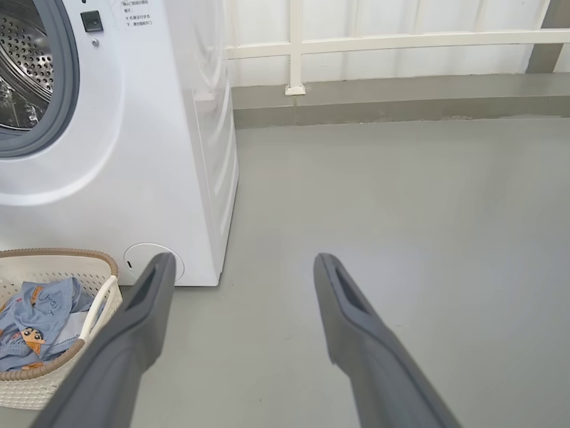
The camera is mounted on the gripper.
<question>Is the white railing seen at <418, 40> farther from the camera than point <401, 223>, or is it the other way around?
A) the white railing seen at <418, 40> B) point <401, 223></question>
<answer>A)</answer>
<question>Which sits closer to the camera, point <309, 238> or point <286, 10>, in this frame?
A) point <309, 238> B) point <286, 10></question>
<answer>A)</answer>
<question>Say which is more distant from the camera: point <341, 88> or point <4, 40>.
A) point <341, 88> B) point <4, 40></question>
<answer>A)</answer>
<question>How far into the scene is point <260, 331>, counting from the camera?
A) 57 cm B) 30 cm C) 202 cm D) 107 cm</question>
<answer>A)</answer>
